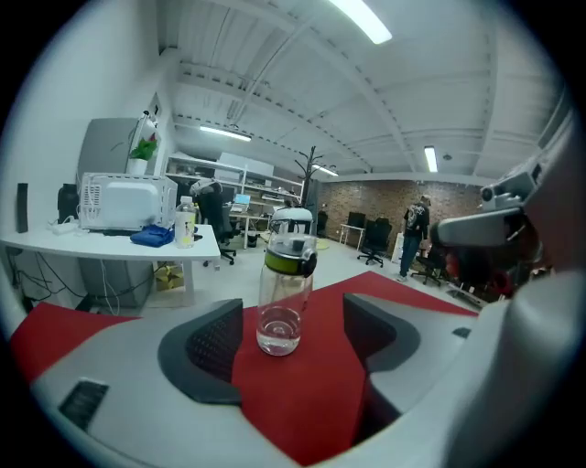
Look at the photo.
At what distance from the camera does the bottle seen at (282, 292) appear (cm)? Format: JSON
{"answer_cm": 15.7}

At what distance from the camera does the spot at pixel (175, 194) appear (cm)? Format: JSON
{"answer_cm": 65.3}

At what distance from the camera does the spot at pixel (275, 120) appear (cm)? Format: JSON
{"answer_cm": 259.7}

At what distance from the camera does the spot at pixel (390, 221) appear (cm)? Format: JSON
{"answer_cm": 384.7}

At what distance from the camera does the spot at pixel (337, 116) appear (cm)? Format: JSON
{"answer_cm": 220.4}

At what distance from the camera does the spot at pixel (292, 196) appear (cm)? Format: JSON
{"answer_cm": 464.3}

